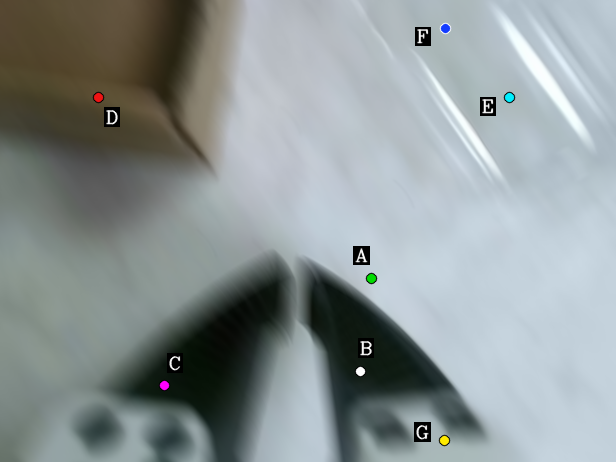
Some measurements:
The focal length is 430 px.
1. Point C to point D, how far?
2.5 inches.
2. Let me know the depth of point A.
7.1 inches.
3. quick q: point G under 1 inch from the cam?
No.
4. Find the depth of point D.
3.7 inches.
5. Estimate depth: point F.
7.6 inches.
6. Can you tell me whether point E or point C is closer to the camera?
Point C.
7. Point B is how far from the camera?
3.7 inches.
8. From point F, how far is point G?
6.9 inches.
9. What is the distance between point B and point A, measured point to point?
3.5 inches.
